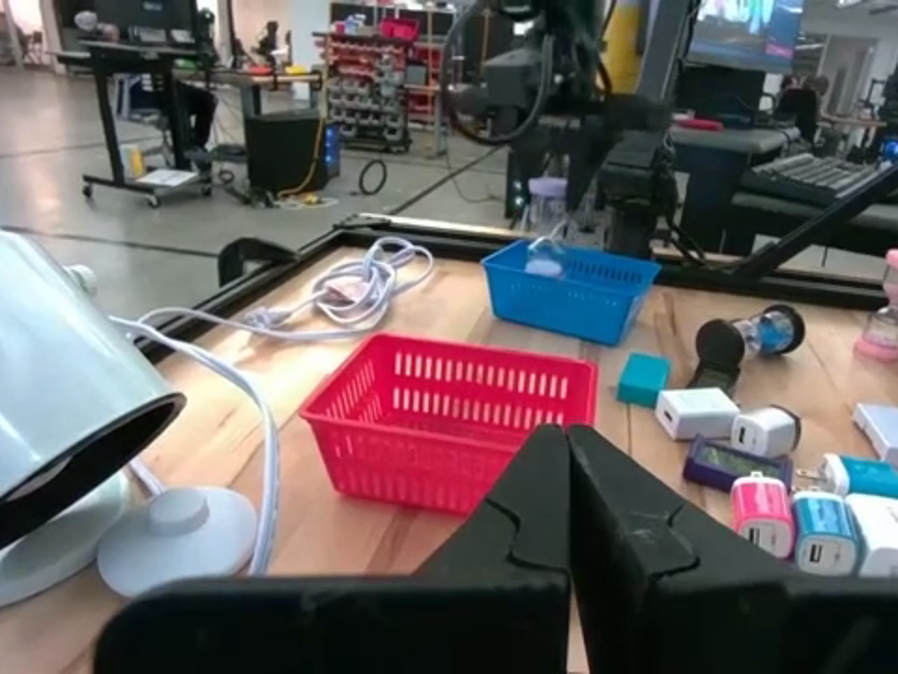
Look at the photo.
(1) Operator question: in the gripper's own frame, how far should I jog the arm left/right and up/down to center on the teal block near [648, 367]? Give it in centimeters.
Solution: You'd move 9.6 centimeters to the right and 13.0 centimeters down.
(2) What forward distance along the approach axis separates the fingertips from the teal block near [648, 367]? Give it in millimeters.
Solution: About 355 millimeters along the axis.
